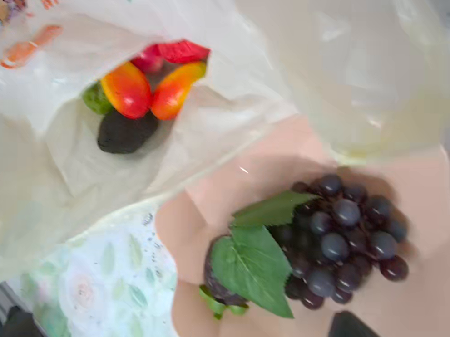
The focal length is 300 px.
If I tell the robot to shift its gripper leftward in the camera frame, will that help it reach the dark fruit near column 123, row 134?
yes
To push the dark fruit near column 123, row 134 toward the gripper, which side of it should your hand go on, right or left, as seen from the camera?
left
